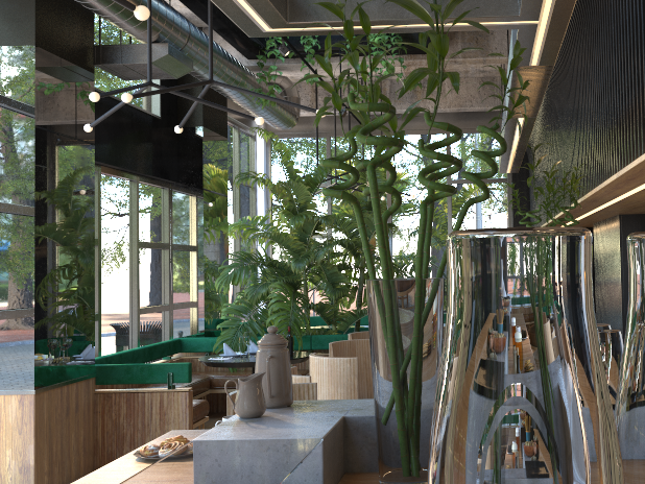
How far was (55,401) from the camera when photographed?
7.36m

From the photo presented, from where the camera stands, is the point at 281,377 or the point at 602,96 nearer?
the point at 281,377

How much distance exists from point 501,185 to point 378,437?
12645 millimetres

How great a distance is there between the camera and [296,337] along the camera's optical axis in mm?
10466

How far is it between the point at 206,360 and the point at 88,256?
174 centimetres

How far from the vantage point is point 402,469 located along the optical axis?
89.5 inches

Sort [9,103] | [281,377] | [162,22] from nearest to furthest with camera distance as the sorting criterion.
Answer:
[281,377] → [9,103] → [162,22]

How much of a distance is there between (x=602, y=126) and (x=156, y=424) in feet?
14.8

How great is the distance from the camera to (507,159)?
6162mm

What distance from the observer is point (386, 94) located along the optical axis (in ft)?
46.2

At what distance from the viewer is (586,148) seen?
6231mm

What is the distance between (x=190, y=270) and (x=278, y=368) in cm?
839

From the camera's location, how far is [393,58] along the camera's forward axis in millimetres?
10086

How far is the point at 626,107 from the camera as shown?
4.36m

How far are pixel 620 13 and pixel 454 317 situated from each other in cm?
441

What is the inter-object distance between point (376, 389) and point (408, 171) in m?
12.7

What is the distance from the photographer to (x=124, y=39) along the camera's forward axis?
977 cm

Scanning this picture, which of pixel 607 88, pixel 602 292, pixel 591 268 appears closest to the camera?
pixel 591 268

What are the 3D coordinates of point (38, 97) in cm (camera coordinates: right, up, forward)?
(-206, 106, 715)

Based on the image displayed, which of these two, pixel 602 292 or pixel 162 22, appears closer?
pixel 162 22

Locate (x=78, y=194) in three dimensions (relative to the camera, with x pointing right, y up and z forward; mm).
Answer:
(-1926, 386, 7795)

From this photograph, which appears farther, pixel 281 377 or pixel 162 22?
pixel 162 22

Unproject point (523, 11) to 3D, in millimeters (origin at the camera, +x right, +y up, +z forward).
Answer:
(562, 650, 2548)
